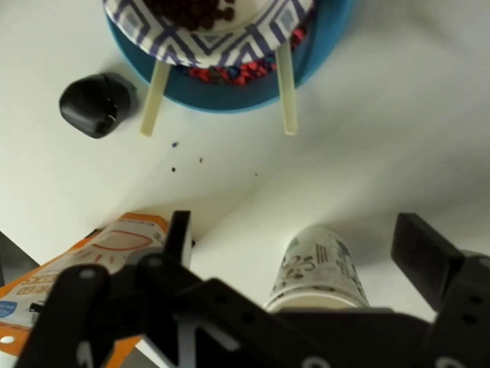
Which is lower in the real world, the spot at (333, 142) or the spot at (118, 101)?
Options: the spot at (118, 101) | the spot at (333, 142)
the spot at (333, 142)
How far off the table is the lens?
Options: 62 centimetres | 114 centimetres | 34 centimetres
34 centimetres
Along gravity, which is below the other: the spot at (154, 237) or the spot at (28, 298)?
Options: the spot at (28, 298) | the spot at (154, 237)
the spot at (154, 237)
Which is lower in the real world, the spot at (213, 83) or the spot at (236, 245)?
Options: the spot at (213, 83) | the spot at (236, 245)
the spot at (236, 245)
